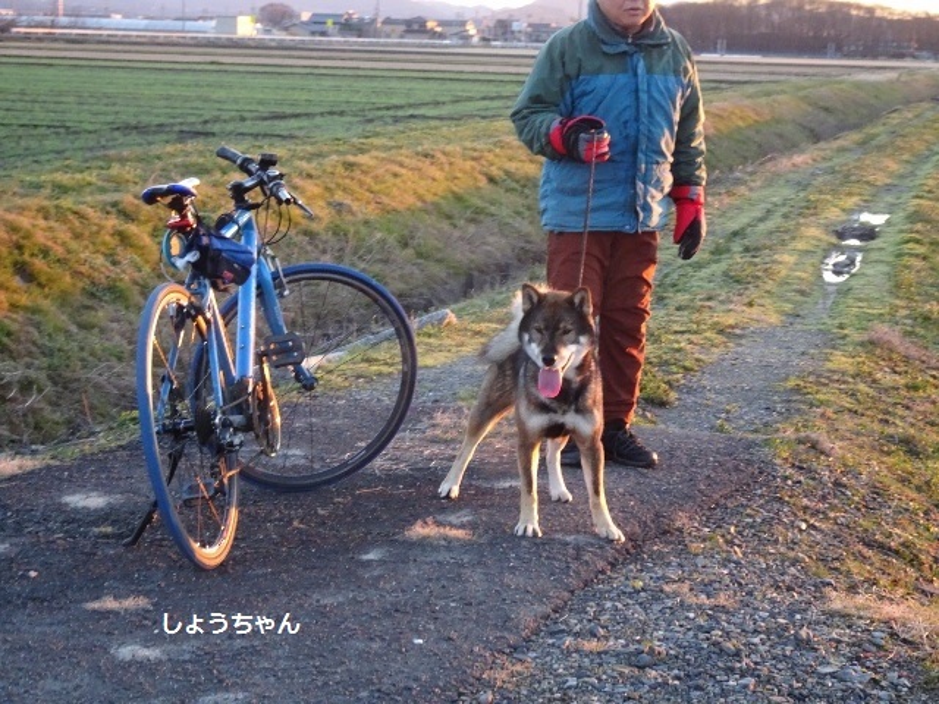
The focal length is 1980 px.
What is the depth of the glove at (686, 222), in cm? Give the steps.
Endpoints: (685, 185), (689, 260)
Actual size ≈ 23.1 cm
Size in pixels = √((689 - 685)² + (260 - 185)²) = 75 px
Distance = focal length × actual size / size in pixels = 1980 × 23.1 / 75 = 609.8 cm
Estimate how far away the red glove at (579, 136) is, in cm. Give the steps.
Endpoints: (547, 138), (610, 138)
Actual size ≈ 18.7 cm
Size in pixels = 610 - 547 = 63 px
Distance = focal length × actual size / size in pixels = 1980 × 18.7 / 63 = 587.7 cm
